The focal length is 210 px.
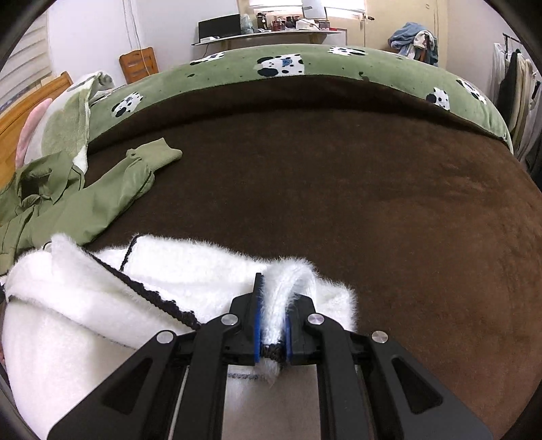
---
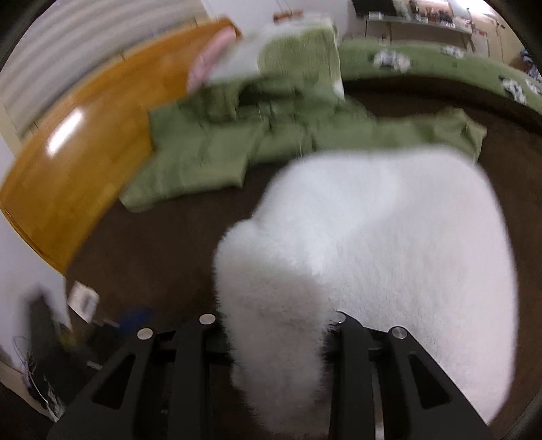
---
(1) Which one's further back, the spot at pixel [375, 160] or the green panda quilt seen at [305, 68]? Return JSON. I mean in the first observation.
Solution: {"result": "green panda quilt seen at [305, 68]"}
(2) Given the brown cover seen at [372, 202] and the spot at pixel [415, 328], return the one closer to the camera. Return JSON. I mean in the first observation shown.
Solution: {"result": "spot at pixel [415, 328]"}
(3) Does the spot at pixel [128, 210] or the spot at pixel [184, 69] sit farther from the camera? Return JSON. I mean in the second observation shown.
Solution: {"result": "spot at pixel [184, 69]"}
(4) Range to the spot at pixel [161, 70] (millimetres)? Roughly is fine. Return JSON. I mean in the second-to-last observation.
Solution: {"result_mm": 1381}
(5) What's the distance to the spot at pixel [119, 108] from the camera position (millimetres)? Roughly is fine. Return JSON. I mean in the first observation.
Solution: {"result_mm": 376}
